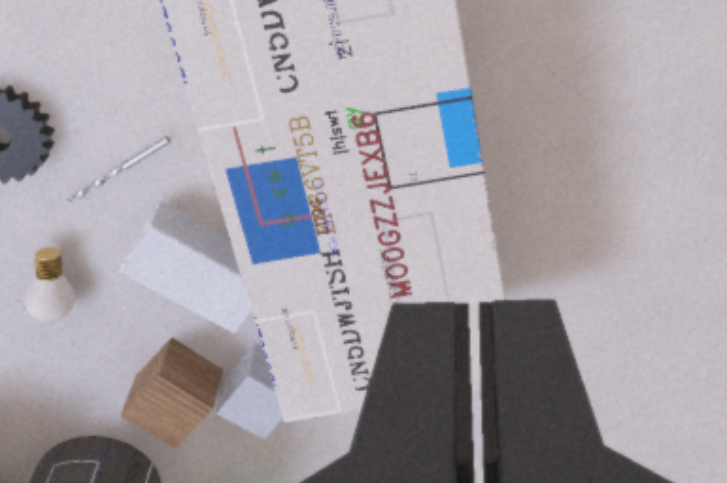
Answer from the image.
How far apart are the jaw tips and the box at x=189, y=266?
Roughly 39.7 centimetres.
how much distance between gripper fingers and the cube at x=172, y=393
It measures 43.1 centimetres.
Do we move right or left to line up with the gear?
Left!
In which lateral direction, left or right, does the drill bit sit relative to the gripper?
It's left for the drill bit.
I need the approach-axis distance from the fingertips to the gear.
33.6 centimetres from the fingertips.
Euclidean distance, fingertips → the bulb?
The bulb is 43.2 centimetres away.
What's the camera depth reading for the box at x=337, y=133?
I'd estimate 39.2 centimetres.
